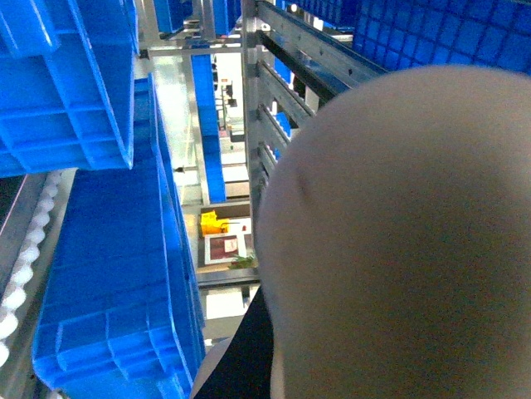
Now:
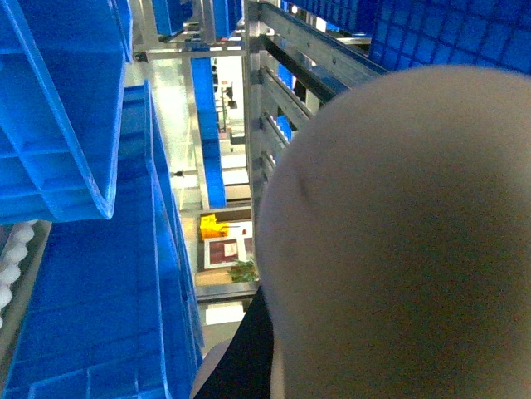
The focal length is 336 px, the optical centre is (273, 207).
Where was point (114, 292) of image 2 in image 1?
[126, 252]
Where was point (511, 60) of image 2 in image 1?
[464, 46]
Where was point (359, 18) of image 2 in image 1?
[343, 13]
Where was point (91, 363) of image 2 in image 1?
[109, 307]
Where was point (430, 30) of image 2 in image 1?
[401, 22]
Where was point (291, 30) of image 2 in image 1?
[284, 25]
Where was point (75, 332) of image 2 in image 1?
[94, 283]
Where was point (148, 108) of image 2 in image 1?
[153, 98]
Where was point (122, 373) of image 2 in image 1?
[135, 314]
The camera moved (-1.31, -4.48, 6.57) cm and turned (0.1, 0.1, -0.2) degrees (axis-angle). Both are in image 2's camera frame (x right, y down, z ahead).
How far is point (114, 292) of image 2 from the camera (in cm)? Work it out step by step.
Same point in image 1: (126, 252)
Lens distortion: small
Without the rotation = (126, 252) rotated by (-0.1, -0.1, 0.2) degrees = (125, 252)
Parallax in y = 252 - 292 = -40 px
Pixels from centre = 252 - 207 = 45 px
Depth = (focal length × move down - pixels from centre × move ahead) / parallax = (336 × (-4.48) - 45 × 6.57) / (-40) = (-1505.28 - 295.65) / (-40) = -1800.93 / (-40) = 45.0 cm
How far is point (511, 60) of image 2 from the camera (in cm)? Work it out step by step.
Same point in image 1: (464, 46)
Lens distortion: small
Without the rotation = (464, 46) rotated by (-0.1, -0.1, 0.2) degrees = (464, 48)
Parallax in x = 464 - 511 = -47 px
Pixels from centre = 464 - 273 = 191 px
Depth = (focal length × move right - pixels from centre × move ahead) / parallax = (336 × (-1.31) - 191 × 6.57) / (-47) = (-440.16 - 1254.87) / (-47) = -1695.03 / (-47) = 36.1 cm
